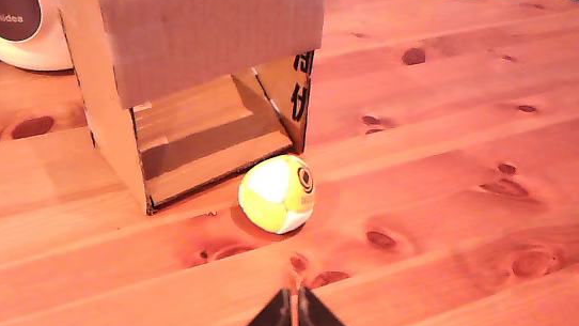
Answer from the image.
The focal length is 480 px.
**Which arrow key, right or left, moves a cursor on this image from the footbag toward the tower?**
left

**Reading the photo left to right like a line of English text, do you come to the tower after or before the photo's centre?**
before

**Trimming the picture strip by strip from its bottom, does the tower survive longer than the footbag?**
yes

